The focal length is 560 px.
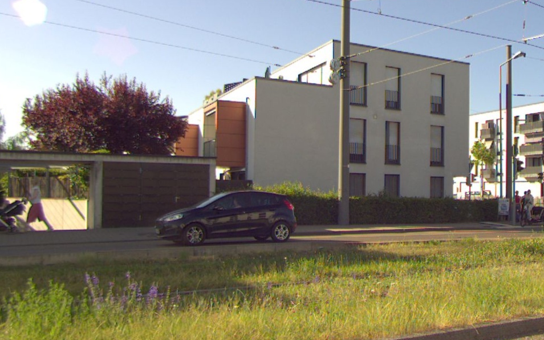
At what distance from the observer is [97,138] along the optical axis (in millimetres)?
28649

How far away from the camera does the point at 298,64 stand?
3308 cm

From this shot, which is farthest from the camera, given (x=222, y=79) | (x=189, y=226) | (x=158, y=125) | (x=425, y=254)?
(x=222, y=79)

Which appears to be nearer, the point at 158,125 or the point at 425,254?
the point at 425,254

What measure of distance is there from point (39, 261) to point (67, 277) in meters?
2.47

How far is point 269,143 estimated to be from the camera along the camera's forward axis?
1085 inches

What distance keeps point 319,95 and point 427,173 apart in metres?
8.02

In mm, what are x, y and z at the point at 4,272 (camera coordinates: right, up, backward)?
(-4373, -1637, -10059)

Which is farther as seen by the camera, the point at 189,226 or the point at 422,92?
the point at 422,92

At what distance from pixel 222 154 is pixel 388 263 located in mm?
18299

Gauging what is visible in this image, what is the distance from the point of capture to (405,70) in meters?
30.9

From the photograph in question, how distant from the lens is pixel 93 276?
943 centimetres

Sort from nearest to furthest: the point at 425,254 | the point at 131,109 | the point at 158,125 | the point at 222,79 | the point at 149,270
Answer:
the point at 149,270 < the point at 425,254 < the point at 131,109 < the point at 158,125 < the point at 222,79

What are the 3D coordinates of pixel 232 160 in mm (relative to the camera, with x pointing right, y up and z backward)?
(-1856, 466, -28101)

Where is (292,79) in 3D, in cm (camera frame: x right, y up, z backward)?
(106, 430, -2807)

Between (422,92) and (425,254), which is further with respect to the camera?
(422,92)

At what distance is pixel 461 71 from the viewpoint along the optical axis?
3269cm

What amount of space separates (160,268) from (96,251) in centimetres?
247

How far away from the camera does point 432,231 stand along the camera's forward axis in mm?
18774

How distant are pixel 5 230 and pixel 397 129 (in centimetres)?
1970

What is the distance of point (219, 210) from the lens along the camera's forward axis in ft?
51.2

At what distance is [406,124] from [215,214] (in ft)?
60.1

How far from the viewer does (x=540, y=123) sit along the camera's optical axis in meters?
69.9
